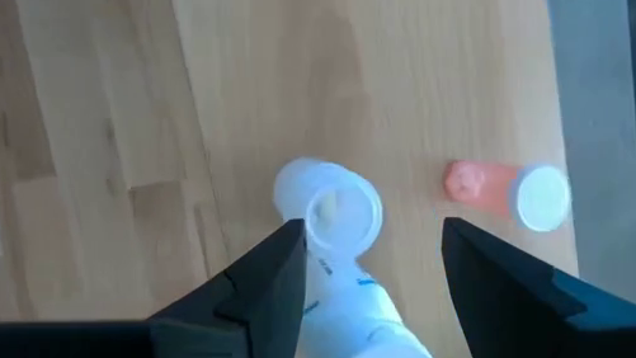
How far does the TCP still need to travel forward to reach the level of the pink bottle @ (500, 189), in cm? ~6.5 centimetres
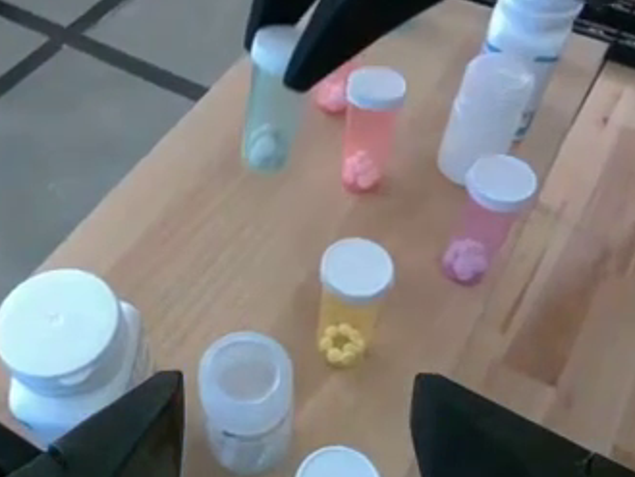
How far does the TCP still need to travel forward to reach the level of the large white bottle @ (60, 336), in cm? ~7.9 centimetres
